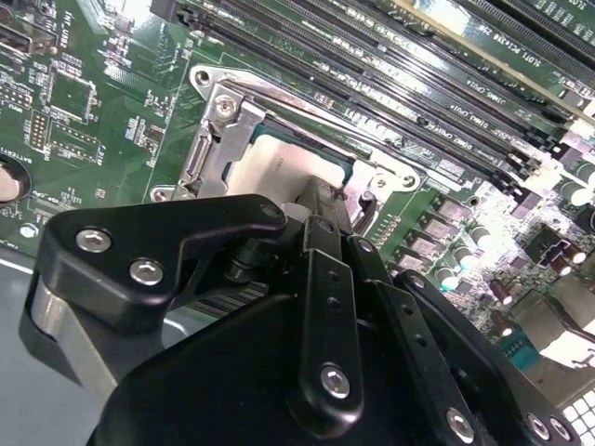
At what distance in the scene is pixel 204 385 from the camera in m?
0.059

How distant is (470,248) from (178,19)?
15.6 centimetres

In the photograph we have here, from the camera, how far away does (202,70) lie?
0.463 feet

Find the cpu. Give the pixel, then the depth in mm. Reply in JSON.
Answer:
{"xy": [278, 167], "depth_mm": 153}

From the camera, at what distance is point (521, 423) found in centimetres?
7.8

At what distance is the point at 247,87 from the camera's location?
0.141 meters

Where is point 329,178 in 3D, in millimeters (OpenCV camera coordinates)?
(14, -18, 157)

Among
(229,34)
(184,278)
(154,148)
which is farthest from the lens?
(154,148)

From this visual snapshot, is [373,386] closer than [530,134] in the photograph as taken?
Yes

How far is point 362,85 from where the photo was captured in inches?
5.54

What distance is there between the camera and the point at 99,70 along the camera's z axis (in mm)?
142

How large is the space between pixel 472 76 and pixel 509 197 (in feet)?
0.165

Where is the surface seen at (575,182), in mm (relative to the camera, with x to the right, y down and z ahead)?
(121, -17, 157)

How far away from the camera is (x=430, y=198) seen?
6.50 inches

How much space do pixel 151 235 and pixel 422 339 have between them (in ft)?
0.216

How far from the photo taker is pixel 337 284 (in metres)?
0.090

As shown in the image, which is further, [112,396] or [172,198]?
[172,198]

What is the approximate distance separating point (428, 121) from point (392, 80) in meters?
0.022
